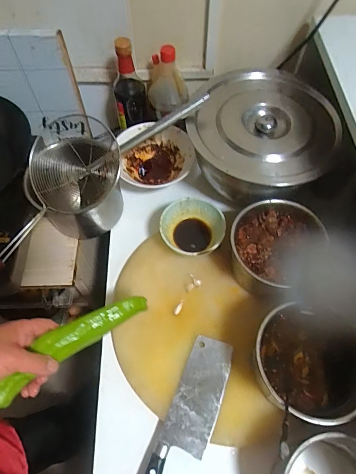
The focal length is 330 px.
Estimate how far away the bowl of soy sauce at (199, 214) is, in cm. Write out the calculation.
Endpoints: (159, 227), (226, 227)
True size: about 12.7 cm
Size in the image = 226 - 159 = 67 px
Depth = focal length * true size / size in the image = 330 * 12.7 / 67 = 62.6 cm
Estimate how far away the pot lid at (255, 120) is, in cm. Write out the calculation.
Endpoints: (186, 127), (342, 128)
True size: about 29.3 cm
Size in the image = sqrt((342 - 186)^2 + (128 - 127)^2) = 156 px
Depth = focal length * true size / size in the image = 330 * 29.3 / 156 = 62.0 cm
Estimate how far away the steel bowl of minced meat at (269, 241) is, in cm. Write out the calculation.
Endpoints: (229, 236), (327, 236)
True size: about 17.4 cm
Size in the image = 327 - 229 = 98 px
Depth = focal length * true size / size in the image = 330 * 17.4 / 98 = 58.6 cm
